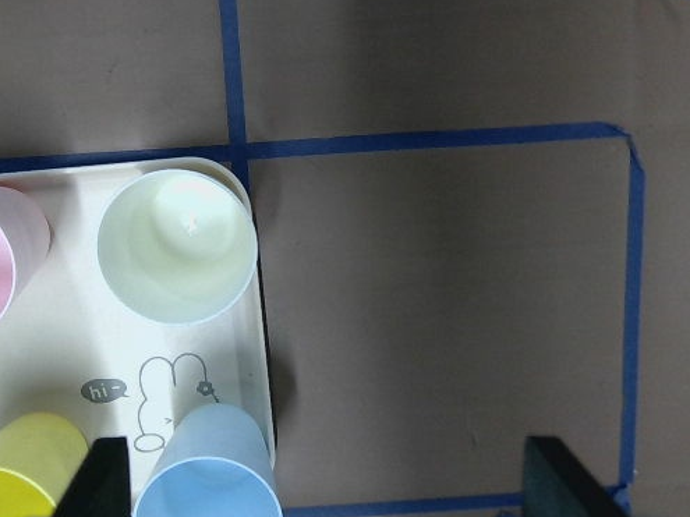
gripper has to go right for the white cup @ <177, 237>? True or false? false
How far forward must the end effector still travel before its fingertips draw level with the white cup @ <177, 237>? 20.2 centimeters.
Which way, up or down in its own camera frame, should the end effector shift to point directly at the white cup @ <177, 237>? Looks like up.
